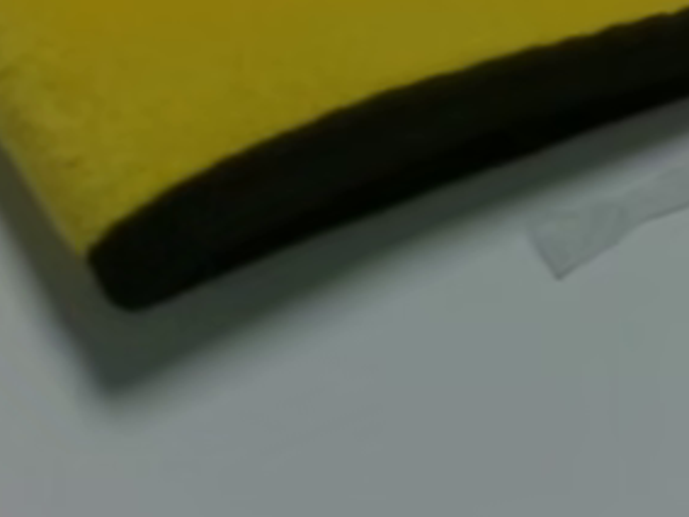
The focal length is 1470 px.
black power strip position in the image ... Not found
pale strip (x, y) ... (634, 209)
